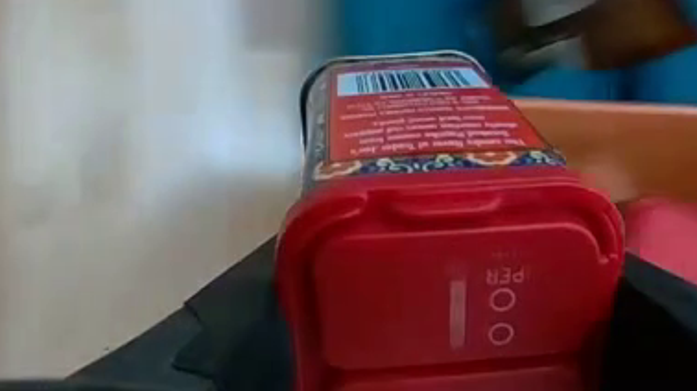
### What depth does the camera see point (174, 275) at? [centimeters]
About 26.9 cm

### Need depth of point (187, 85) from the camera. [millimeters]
About 275 mm

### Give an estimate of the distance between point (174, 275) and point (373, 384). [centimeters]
About 20.1 cm

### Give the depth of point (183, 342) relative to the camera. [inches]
About 2.6 in

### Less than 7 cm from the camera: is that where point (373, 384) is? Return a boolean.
False

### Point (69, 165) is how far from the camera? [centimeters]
About 25.9 cm

